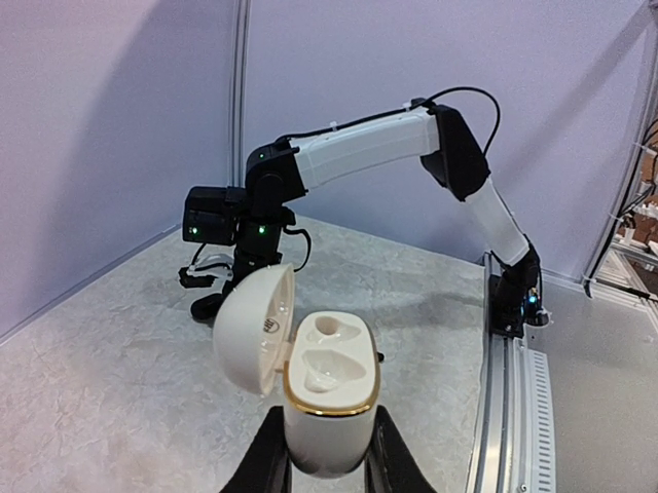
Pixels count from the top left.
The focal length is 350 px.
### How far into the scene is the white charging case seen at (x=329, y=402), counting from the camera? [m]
about 0.069 m

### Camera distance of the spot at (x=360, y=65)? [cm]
about 75.8 cm

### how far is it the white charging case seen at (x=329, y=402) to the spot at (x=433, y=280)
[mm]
about 677 mm

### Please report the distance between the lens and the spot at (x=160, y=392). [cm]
about 40.4 cm

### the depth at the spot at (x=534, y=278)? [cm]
about 55.2 cm

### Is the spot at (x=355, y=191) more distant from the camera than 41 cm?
yes

